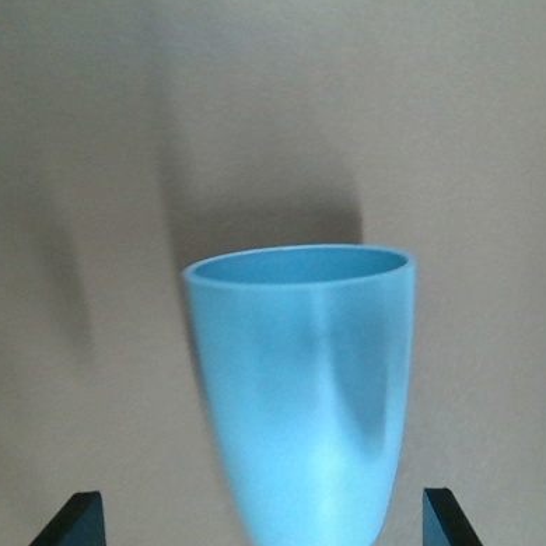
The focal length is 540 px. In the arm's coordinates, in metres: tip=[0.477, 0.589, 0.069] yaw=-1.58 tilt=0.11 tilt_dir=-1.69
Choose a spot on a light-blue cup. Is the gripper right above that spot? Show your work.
Light-blue cup: at (301, 328)
Going straight down, the gripper lands at: (262, 476)
Gap right in the picture ≈ 0.013 m
Gap up in the picture ≈ 0.051 m
Picture right, in the arm's axes = (cos(yaw), sin(yaw)) = (cos(-1.58), sin(-1.58)) = (-0.009, -1.000)
Picture up, in the arm's axes = (-sin(yaw), cos(yaw)) = (1.000, -0.009)
Move = gap right × picture right + gap up × picture up = 0.013 × (-0.009, -1.000) + 0.051 × (1.000, -0.009) = (0.051, -0.013) m
New position = tip + move = (0.477, 0.589) + (0.051, -0.013) = (0.528, 0.576) m
Distance to move = √(0.051² + (-0.013)²) = 0.053 m
Lined up (within 0.02 m)? 0.053 ≥ 0.02, so no
